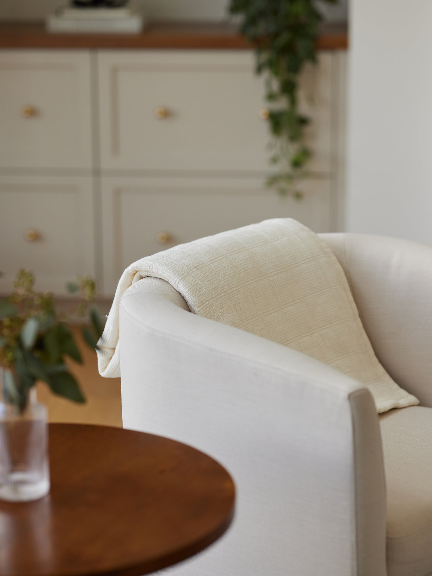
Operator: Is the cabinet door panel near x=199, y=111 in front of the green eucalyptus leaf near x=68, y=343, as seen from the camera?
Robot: no
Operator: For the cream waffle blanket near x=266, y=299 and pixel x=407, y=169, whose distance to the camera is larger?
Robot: pixel x=407, y=169
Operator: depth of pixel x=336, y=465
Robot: 1.96 meters
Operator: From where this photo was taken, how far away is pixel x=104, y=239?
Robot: 3.95 meters
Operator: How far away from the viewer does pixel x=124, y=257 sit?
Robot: 3.97 meters
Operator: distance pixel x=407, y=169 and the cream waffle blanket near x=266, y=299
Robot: 1.28 meters
